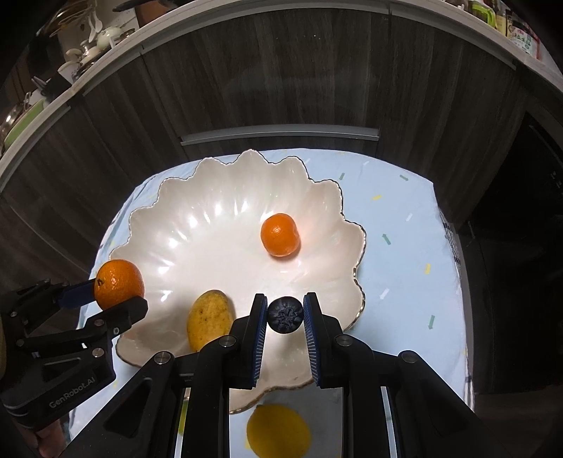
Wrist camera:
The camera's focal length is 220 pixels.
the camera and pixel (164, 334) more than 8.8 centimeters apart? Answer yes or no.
Yes.
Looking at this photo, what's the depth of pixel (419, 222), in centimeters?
25 centimeters.
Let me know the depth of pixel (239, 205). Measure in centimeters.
28 centimeters.
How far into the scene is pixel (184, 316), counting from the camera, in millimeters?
223 millimeters.
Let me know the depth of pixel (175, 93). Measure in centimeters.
43 centimeters.
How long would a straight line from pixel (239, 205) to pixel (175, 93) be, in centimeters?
45 centimeters.
